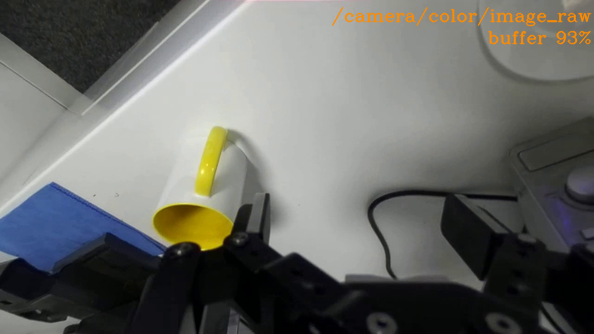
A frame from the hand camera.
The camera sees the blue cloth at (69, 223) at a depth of 478 millimetres.
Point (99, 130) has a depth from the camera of 355 millimetres.
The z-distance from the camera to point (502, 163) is 373 millimetres.
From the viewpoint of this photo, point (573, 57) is 276 millimetres away.
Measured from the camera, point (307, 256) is 534 millimetres away.
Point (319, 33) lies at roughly 274 millimetres from the camera.
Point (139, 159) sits 385 millimetres from the camera.
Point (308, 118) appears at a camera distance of 337 millimetres.
